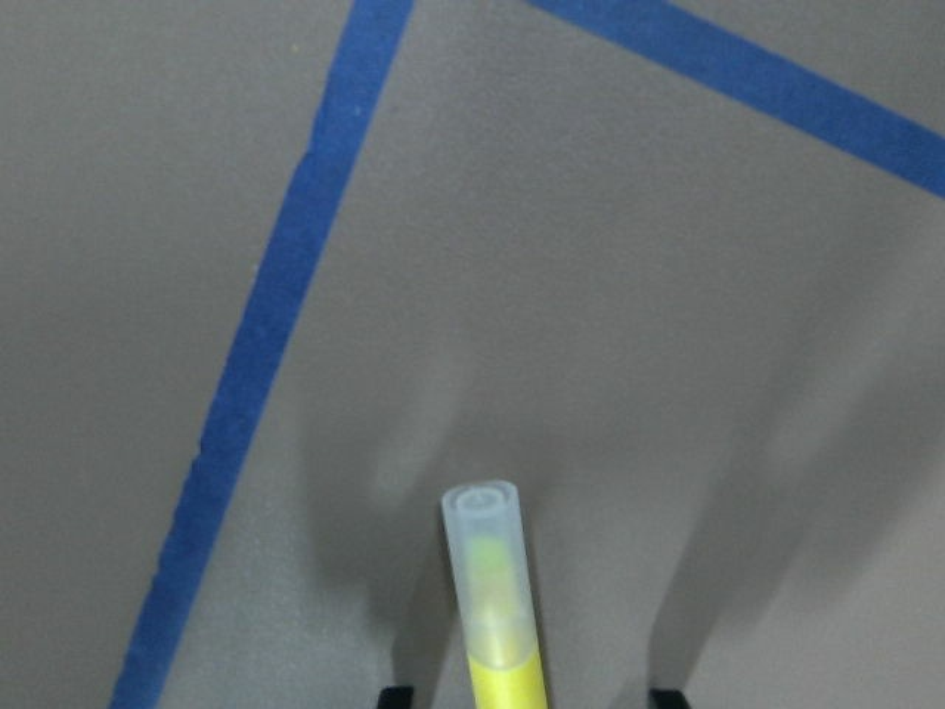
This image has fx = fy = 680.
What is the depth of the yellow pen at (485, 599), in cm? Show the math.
True span ≈ 1.6 cm
Endpoints: (457, 604), (531, 593)
Span in the image = sqrt((531 - 457)^2 + (604 - 593)^2) = 75 px
Depth = focal length * true span / span in the image = 680 * 1.6 / 75 = 14.5 cm
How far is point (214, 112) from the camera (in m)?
0.127
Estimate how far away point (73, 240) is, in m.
0.131
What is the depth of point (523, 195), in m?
0.132
